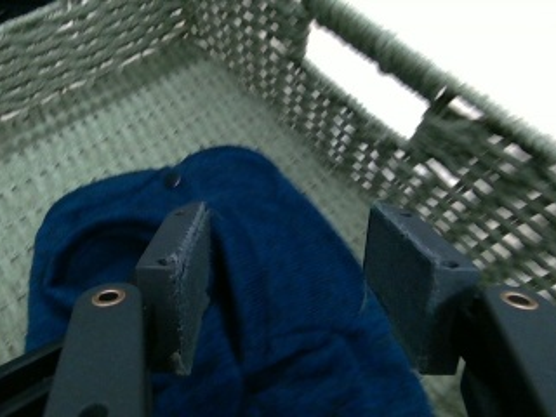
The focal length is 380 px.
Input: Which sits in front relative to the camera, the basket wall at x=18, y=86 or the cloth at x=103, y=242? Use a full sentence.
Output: Between the basket wall at x=18, y=86 and the cloth at x=103, y=242, the lens is nearest to the cloth.
